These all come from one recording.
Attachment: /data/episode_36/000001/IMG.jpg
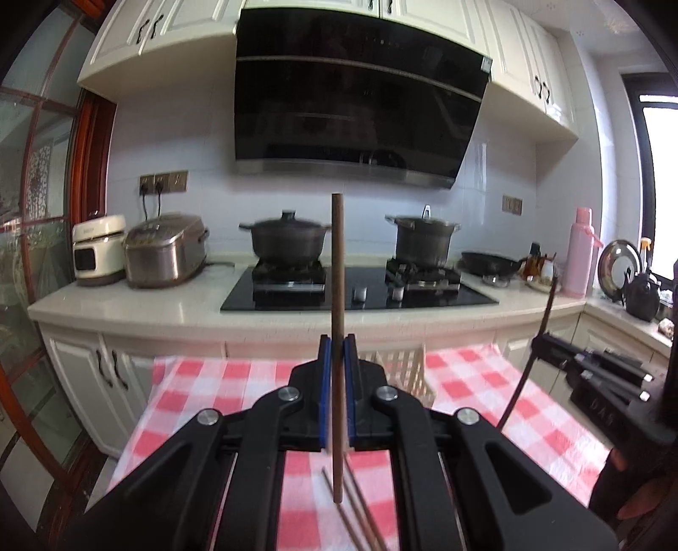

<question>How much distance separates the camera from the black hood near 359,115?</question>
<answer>approximately 780 millimeters</answer>
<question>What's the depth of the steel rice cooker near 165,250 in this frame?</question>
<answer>approximately 648 millimeters</answer>
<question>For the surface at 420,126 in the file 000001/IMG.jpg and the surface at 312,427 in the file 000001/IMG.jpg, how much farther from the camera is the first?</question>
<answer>approximately 754 millimeters</answer>
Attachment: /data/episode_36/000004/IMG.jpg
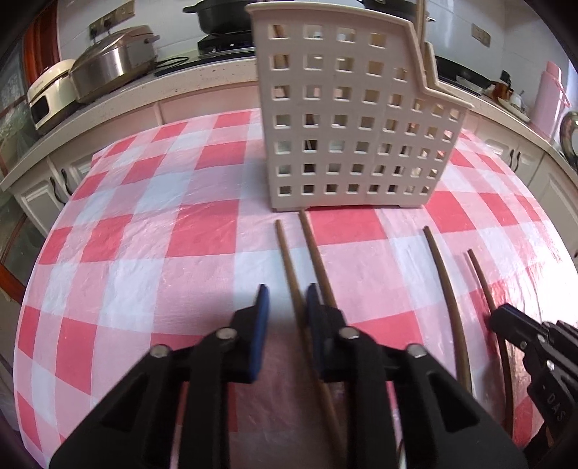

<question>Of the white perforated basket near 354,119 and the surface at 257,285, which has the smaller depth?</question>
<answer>the white perforated basket near 354,119</answer>
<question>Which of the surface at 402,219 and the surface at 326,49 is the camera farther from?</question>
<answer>the surface at 402,219</answer>
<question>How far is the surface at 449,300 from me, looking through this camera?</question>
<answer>approximately 122 millimeters</answer>
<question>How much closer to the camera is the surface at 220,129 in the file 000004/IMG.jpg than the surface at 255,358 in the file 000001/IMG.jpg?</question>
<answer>262 millimeters</answer>
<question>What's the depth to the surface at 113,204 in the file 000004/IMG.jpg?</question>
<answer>approximately 195 millimeters</answer>
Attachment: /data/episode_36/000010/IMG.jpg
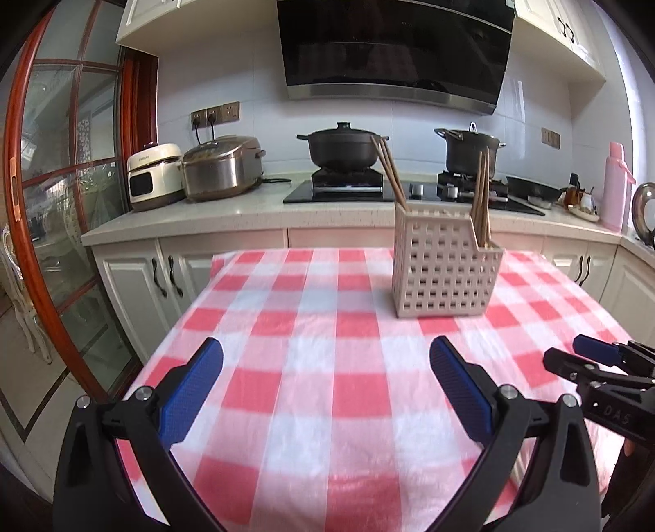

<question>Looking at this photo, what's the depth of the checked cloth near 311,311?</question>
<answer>approximately 361 millimeters</answer>
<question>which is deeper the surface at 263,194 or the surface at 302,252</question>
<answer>the surface at 263,194</answer>
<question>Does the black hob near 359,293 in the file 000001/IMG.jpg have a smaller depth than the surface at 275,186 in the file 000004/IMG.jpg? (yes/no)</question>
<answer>no</answer>
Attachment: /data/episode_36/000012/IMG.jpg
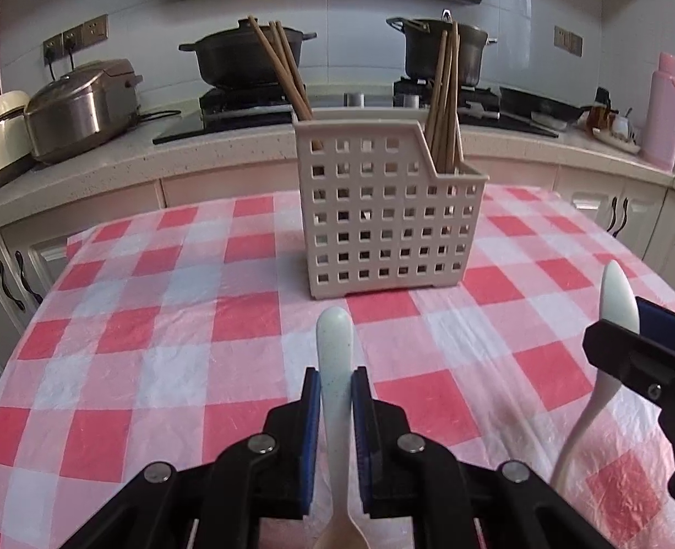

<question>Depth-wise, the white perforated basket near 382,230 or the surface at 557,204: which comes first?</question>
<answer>the white perforated basket near 382,230</answer>
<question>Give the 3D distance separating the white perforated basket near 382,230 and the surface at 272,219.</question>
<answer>approximately 206 millimeters</answer>
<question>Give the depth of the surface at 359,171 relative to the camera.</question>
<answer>approximately 228 millimeters</answer>
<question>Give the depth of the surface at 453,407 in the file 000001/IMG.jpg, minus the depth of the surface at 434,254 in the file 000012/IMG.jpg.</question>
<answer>139 millimeters</answer>
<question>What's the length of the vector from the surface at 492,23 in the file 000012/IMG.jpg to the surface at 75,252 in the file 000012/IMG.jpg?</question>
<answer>approximately 1342 millimeters</answer>
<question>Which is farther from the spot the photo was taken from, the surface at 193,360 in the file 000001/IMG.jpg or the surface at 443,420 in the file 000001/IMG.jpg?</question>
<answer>the surface at 193,360 in the file 000001/IMG.jpg</answer>
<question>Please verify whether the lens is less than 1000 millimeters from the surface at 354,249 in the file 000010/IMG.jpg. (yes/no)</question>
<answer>yes</answer>
